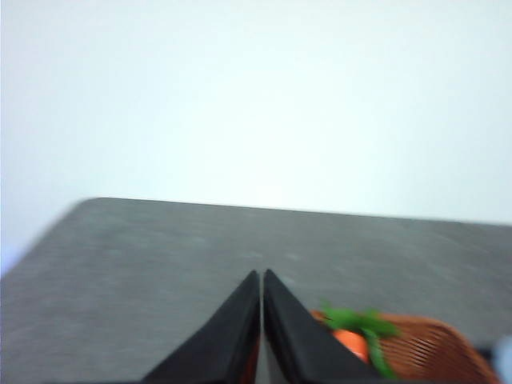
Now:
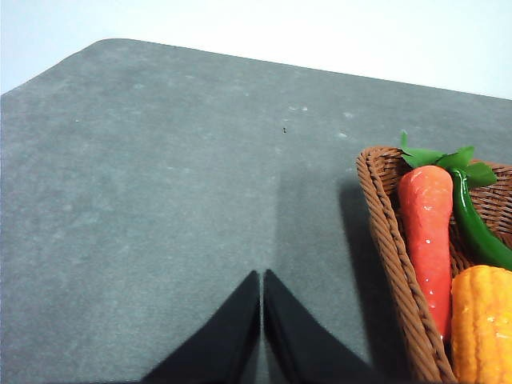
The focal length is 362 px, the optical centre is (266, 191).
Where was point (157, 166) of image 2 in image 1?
[134, 340]
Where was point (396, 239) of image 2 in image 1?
out of view
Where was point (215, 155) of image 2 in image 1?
[183, 320]
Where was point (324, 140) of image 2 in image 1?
hidden
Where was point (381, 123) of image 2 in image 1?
[320, 262]
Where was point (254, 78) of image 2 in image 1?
[213, 226]
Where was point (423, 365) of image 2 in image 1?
out of view
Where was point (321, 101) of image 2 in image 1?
[270, 244]
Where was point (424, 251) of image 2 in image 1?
out of view
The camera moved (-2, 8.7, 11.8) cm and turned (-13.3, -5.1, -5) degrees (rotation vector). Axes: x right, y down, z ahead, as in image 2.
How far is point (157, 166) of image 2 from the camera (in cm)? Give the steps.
Match in image 1: (134, 340)
Lens distortion: small
Without the rotation = (134, 340) rotated by (13.3, 5.1, 5) degrees = (168, 237)
Shift in y = 237 - 166 = 71 px
Pixels from centre = 237 - 191 = 46 px
Depth = (focal length · move down - pixels from centre · move ahead) / shift = (362 · 8.7 - 46 · 11.8) / 71 = (3149.4 - 542.8) / 71 = 2606.6 / 71 = 36.7 cm
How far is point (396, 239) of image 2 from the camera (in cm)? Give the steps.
Match in image 1: out of view, so can't triangulate
Depth ≈ 22.7 cm
